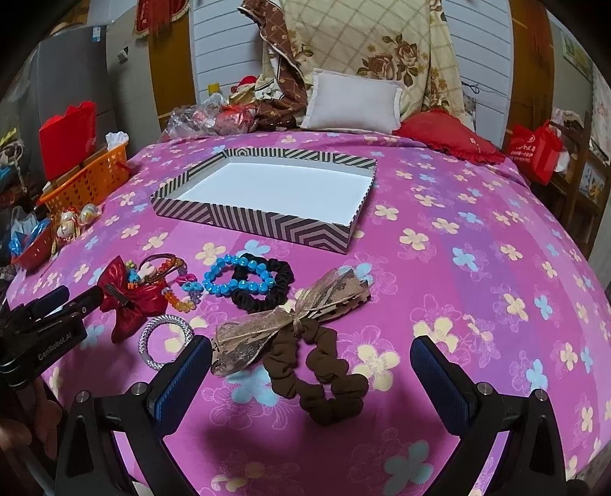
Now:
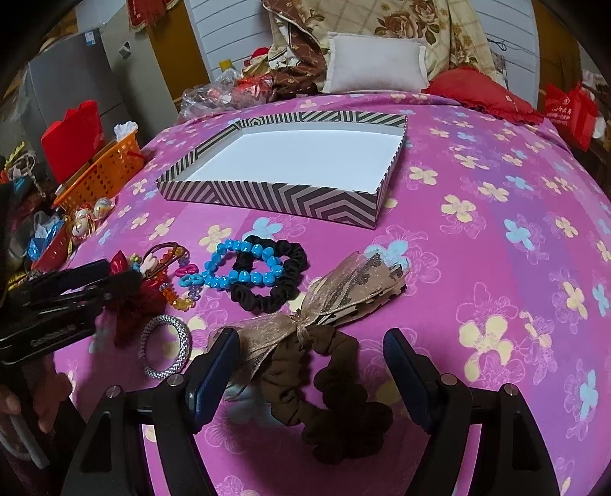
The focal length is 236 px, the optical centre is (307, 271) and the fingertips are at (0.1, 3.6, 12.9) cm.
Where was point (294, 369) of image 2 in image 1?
[292, 350]
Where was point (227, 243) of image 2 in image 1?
[226, 257]
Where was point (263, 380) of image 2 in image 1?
[267, 359]
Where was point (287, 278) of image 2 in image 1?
[279, 287]
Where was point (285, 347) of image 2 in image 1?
[284, 334]
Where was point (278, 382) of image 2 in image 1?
[280, 360]
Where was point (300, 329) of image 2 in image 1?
[295, 321]
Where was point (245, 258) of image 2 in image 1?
[241, 271]
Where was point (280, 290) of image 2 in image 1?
[273, 296]
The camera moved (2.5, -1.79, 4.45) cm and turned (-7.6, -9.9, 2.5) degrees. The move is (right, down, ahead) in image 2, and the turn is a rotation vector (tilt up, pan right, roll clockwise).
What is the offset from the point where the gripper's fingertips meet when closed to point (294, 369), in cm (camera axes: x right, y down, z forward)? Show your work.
Match in image 1: (292, 350)
Lens distortion: small
Without the rotation = (292, 350) rotated by (7.6, 9.9, -2.5) degrees = (335, 316)
Shift in y = 316 − 369 = -53 px
Pixels from centre = 316 − 271 = 45 px
Depth = (focal length × move down − pixels from centre × move ahead) / shift = (236 × (-1.79) − 45 × 4.45) / (-53) = (-422.44 − 200.25) / (-53) = -622.69 / (-53) = 11.7 cm
Right of the camera ≈ -0.7 cm
Down from the camera ≈ 5.2 cm
From the fingertips = (right, down, depth) − fingertips = (-0.7, 5.2, 11.7) − (0.1, 3.6, 12.9) = (-0.8, 1.6, -1.2) cm
Would closing now pinch that exact spot? maybe
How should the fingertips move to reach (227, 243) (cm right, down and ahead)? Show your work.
Match in image 1: (226, 257)
Lens distortion: small
Without the rotation = (226, 257) rotated by (7.6, 9.9, -2.5) degrees = (267, 229)
Shift in x = 267 − 227 = 40 px
Pixels from centre = 267 − 307 = -40 px
Depth = (focal length × move right − pixels from centre × move ahead) / shift = (236 × 2.5 − (-40) × 4.45) / 40 = (590 − (-178)) / 40 = 768 / 40 = 19.2 cm
Right of the camera ≈ -6.8 cm
Down from the camera ≈ -2.4 cm
From the fingertips = (right, down, depth) − fingertips = (-6.8, -2.4, 19.2) − (0.1, 3.6, 12.9) = (-6.9, -6.0, 6.3) cm
Would closing now pinch that exact spot? no
